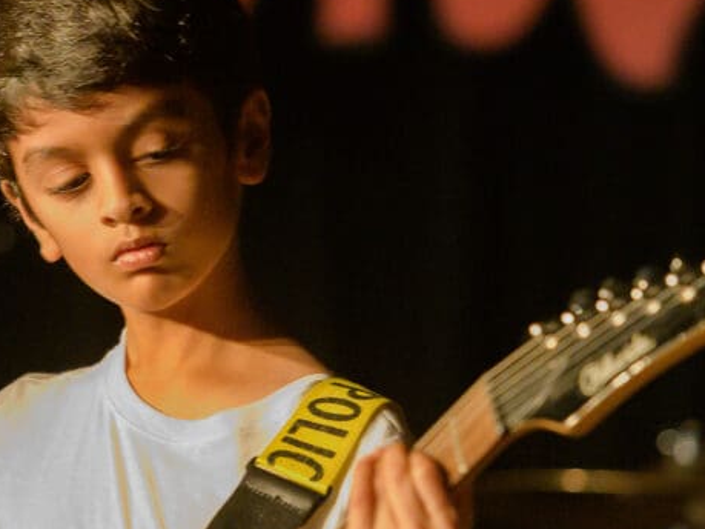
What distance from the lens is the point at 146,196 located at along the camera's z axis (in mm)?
2957

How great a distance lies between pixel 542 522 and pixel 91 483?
1148 millimetres

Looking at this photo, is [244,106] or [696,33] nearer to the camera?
[244,106]

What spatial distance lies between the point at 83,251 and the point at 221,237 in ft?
0.41

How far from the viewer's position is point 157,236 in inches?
117

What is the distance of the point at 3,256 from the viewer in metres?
5.34

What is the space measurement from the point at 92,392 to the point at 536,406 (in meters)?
0.95

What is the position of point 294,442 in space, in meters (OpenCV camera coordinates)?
(-0.05, 0.15, 2.94)

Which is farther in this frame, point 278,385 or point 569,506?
point 569,506

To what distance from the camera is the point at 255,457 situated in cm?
299

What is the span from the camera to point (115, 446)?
3.18 meters

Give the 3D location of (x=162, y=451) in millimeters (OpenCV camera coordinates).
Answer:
(-175, 172, 3128)

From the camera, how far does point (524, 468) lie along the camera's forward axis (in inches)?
181

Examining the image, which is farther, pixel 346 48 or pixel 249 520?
pixel 346 48

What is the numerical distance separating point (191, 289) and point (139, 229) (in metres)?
0.14

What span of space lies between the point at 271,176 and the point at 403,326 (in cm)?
32

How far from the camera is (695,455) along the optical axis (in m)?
4.25

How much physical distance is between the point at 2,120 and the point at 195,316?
256 mm

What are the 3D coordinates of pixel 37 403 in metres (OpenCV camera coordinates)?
(-0.32, 0.14, 3.40)

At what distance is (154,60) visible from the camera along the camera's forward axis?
2.96m

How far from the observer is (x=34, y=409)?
3.39 meters

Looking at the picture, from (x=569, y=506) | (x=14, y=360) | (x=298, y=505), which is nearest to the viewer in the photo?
(x=298, y=505)

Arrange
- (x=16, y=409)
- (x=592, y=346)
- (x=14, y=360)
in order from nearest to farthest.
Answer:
(x=592, y=346) < (x=16, y=409) < (x=14, y=360)
